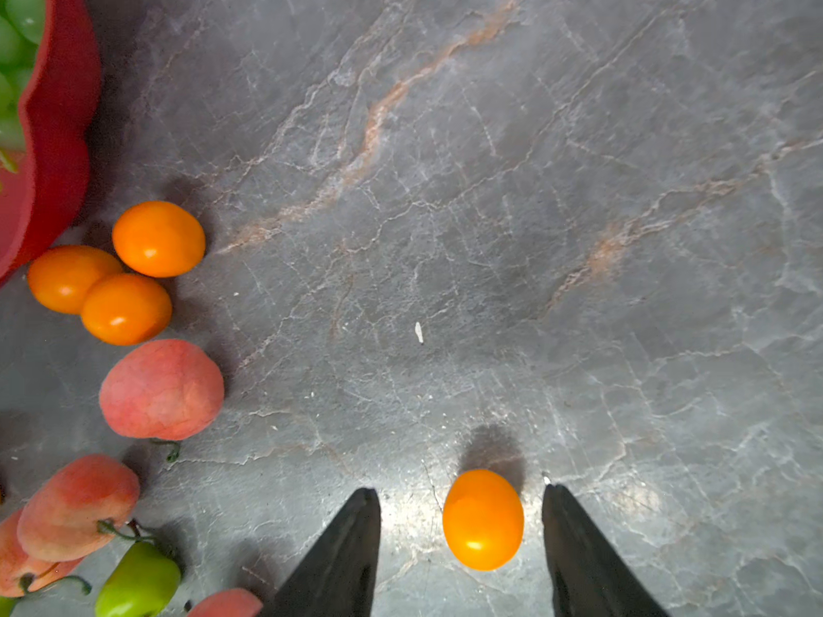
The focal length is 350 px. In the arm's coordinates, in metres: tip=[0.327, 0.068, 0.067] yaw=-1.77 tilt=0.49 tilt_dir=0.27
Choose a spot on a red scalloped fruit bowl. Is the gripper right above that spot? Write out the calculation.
Red scalloped fruit bowl: at (53, 159)
Spot straight below the gripper: (487, 424)
Offset right in the picture: about -0.186 m
Offset up in the picture: about 0.110 m
Picture right, in the arm's axes = (cos(yaw), sin(yaw)) = (cos(-1.77), sin(-1.77)) = (-0.198, -0.980)
Picture up, in the arm's axes = (-sin(yaw), cos(yaw)) = (0.980, -0.198)
Move = offset right * picture right + offset up * picture up = -0.186 * (-0.198, -0.980) + 0.110 * (0.980, -0.198) = (0.145, 0.161) m
Goal = tip + move = (0.327, 0.068) + (0.145, 0.161) = (0.472, 0.229) m
Distance to move = sqrt(0.145^2 + 0.161^2) = 0.217 m
Lined up (within 0.02 m)? 0.217 >= 0.02, so no
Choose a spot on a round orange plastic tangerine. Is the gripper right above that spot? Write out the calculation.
Round orange plastic tangerine: at (482, 510)
Spot straight below the gripper: (487, 424)
Offset right in the picture: about 0.001 m
Offset up in the picture: about -0.022 m
Picture right, in the arm's axes = (cos(yaw), sin(yaw)) = (cos(-1.77), sin(-1.77)) = (-0.198, -0.980)
Picture up, in the arm's axes = (-sin(yaw), cos(yaw)) = (0.980, -0.198)
Move = offset right * picture right + offset up * picture up = 0.001 * (-0.198, -0.980) + (-0.022) * (0.980, -0.198) = (-0.022, 0.003) m
Goal = tip + move = (0.327, 0.068) + (-0.022, 0.003) = (0.305, 0.071) m
Distance to move = sqrt((-0.022)^2 + 0.003^2) = 0.022 m
Lined up (within 0.02 m)? 0.022 >= 0.02, so no
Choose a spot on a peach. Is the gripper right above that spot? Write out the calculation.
Peach: at (163, 386)
Spot straight below the gripper: (487, 424)
Offset right in the picture: about -0.132 m
Offset up in the picture: about 0.018 m
Picture right, in the arm's axes = (cos(yaw), sin(yaw)) = (cos(-1.77), sin(-1.77)) = (-0.198, -0.980)
Picture up, in the arm's axes = (-sin(yaw), cos(yaw)) = (0.980, -0.198)
Move = offset right * picture right + offset up * picture up = -0.132 * (-0.198, -0.980) + 0.018 * (0.980, -0.198) = (0.044, 0.126) m
Goal = tip + move = (0.327, 0.068) + (0.044, 0.126) = (0.371, 0.194) m
Distance to move = sqrt(0.044^2 + 0.126^2) = 0.133 m
Lined up (within 0.02 m)? 0.133 >= 0.02, so no
